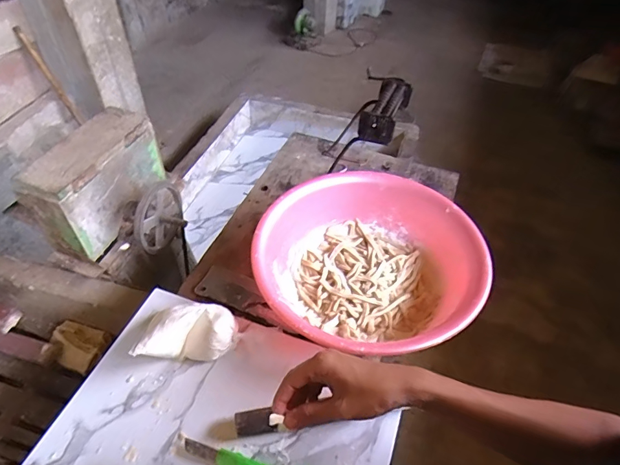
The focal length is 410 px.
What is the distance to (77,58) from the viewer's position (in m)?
1.685

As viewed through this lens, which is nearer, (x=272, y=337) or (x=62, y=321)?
(x=272, y=337)

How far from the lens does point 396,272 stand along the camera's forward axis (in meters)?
0.839

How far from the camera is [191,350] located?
27.24 inches

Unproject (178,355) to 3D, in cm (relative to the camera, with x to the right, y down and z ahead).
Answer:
(-22.1, 20.6, 69.2)

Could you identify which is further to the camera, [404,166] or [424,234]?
[404,166]

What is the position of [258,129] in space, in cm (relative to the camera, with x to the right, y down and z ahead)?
(-33.1, -66.0, 265.7)

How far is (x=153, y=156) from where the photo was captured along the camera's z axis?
1.201 metres

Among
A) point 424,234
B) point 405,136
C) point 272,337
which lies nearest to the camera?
point 272,337

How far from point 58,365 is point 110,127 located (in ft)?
2.083

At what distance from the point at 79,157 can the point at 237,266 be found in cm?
48.1

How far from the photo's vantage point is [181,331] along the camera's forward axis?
68.0 cm

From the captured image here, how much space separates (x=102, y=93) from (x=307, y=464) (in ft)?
5.806

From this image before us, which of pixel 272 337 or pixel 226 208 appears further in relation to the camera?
pixel 226 208

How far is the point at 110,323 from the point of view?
1084mm

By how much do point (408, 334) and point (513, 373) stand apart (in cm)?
118.5

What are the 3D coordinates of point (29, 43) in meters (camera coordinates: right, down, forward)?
(-1.117, -0.751, 1.643)

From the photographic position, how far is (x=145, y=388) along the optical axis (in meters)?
0.668

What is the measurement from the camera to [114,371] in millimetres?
690

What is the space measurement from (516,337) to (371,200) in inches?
48.21

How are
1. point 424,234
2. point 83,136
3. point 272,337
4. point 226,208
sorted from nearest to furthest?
1. point 272,337
2. point 424,234
3. point 83,136
4. point 226,208

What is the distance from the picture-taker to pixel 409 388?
1.335 ft

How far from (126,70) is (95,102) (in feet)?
0.656
